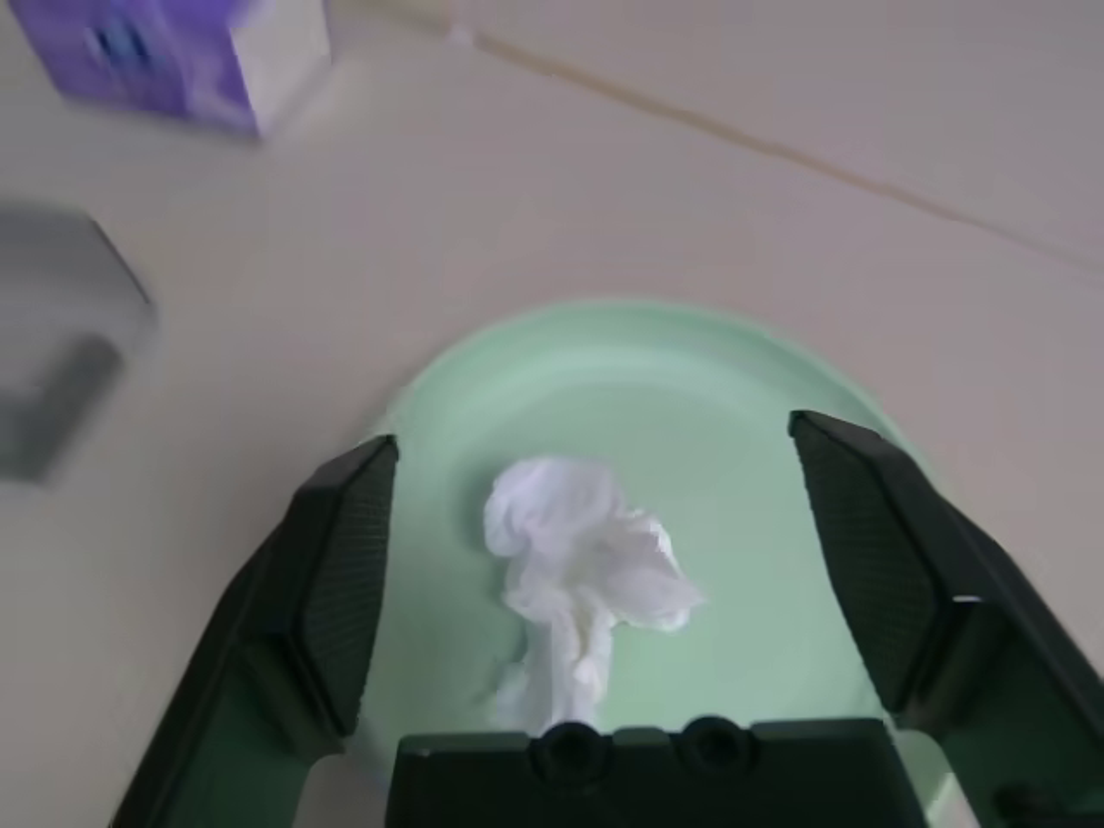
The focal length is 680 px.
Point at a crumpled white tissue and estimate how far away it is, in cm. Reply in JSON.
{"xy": [580, 578], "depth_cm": 20.7}
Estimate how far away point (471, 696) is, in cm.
19.1
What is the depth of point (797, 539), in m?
0.231
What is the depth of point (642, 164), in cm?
35.7
